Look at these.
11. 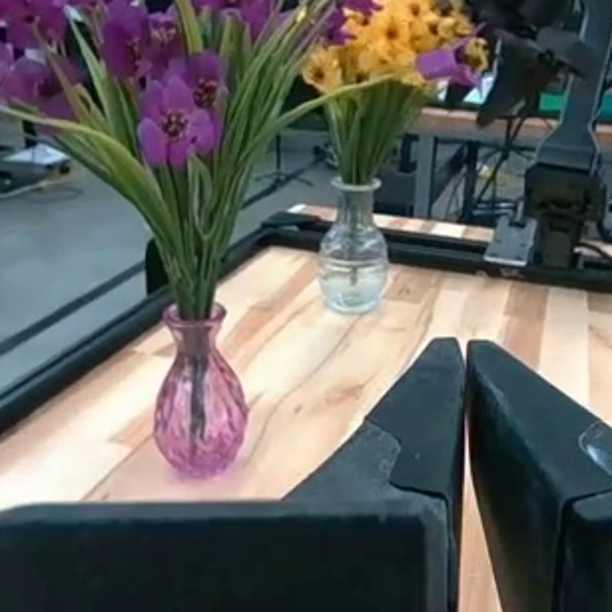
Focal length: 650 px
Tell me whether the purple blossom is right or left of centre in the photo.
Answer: left
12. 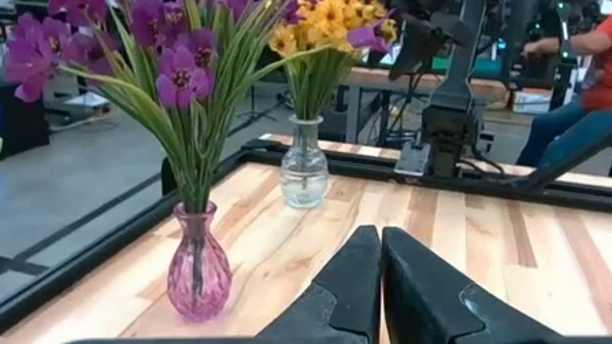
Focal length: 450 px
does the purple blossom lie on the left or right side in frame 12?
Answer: left
